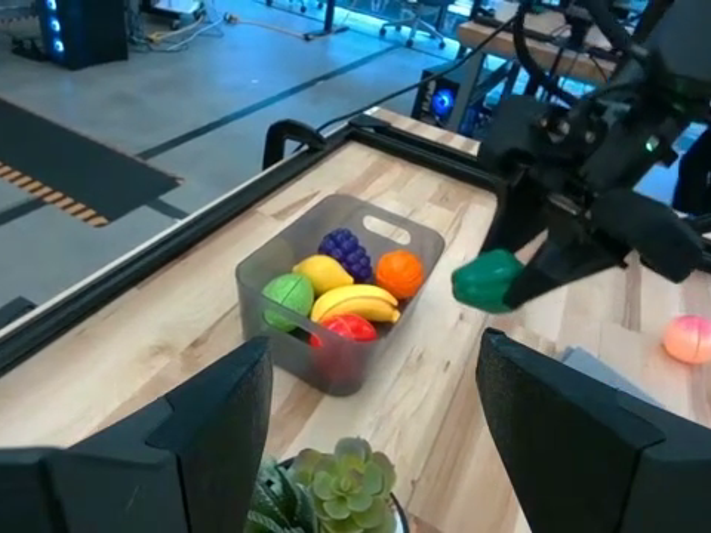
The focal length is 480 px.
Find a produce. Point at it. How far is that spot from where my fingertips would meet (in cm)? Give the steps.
Where the fingertips would meet: at (372, 355), depth ~ 11.0 cm
Produce: at (317, 267), depth ~ 49.1 cm
Forward = object depth - fingertip depth = 49.1 - 11.0 = 38.1 cm
Right of the fingertips ~ -2.1 cm
Down from the fingertips ~ -2.3 cm
Straight-line distance = sqrt(forward**2 + right**2 + down**2) = sqrt(38.1**2 + (-2.1)**2 + (-2.3)**2) = 38.2 cm
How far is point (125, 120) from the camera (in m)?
2.687
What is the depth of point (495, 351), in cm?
9.5
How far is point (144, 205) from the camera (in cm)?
208.8
